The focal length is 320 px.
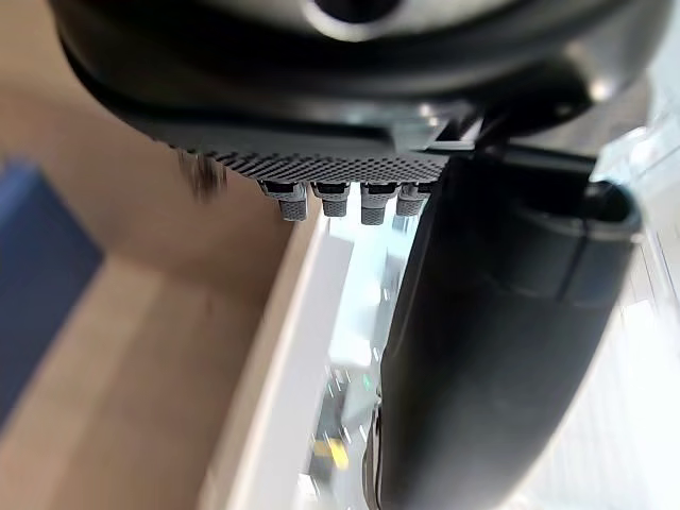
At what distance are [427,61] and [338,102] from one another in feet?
0.041

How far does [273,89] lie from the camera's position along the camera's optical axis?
4.3 cm

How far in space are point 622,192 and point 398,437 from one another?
5.6 centimetres

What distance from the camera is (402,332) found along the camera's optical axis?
0.199 feet

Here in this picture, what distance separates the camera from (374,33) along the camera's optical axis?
0.125 ft

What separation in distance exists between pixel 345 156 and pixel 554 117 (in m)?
0.034

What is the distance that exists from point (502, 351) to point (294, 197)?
3.90 inches

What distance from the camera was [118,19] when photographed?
0.130 feet

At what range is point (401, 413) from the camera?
63 millimetres

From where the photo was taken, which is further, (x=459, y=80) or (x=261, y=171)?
(x=261, y=171)

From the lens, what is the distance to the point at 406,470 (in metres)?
0.064

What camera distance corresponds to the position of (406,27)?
1.47 inches

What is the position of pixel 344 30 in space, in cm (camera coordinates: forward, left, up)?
(3.8, 0.1, 2.9)

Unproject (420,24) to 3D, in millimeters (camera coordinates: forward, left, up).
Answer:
(37, -8, 28)

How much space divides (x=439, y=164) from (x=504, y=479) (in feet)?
0.200

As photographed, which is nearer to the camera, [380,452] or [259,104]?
[259,104]

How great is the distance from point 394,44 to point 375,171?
33 mm

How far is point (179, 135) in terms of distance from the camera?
0.054 meters

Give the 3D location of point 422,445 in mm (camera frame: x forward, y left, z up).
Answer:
(61, -13, -33)

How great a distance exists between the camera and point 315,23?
0.124 ft

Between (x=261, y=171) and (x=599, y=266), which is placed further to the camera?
(x=261, y=171)
